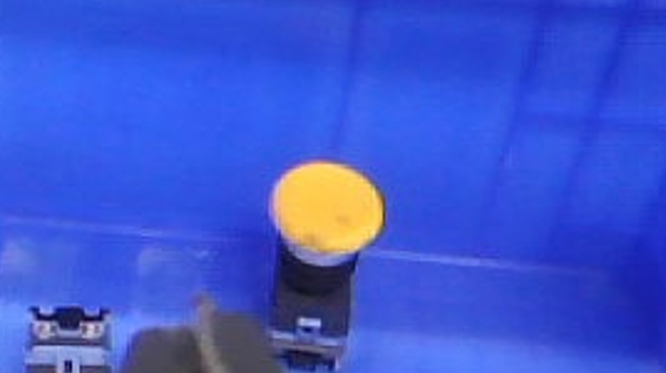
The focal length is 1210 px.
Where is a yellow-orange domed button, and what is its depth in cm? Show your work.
Position in the image: (326, 207)
Edges: (272, 207), (383, 207)
Apparent size = 383 - 272 = 111 px
Actual size ~ 3.7 cm
Depth = focal length * actual size / apparent size = 1210 * 3.7 / 111 = 40.3 cm
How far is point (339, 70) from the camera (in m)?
0.43
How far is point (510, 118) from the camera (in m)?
0.44
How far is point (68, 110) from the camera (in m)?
0.45
